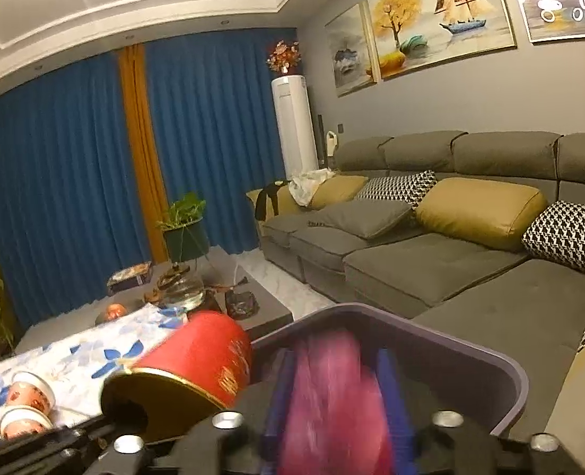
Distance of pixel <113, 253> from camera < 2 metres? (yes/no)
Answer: No.
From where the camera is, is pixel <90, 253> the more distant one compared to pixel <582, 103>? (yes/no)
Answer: Yes.
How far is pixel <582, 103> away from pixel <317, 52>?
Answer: 2.67 metres.
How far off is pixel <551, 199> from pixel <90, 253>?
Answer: 3.63 metres.
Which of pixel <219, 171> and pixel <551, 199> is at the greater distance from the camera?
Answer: Pixel <219, 171>.
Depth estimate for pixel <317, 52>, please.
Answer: 3.08 metres.
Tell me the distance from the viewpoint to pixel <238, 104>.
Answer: 3.25 metres.
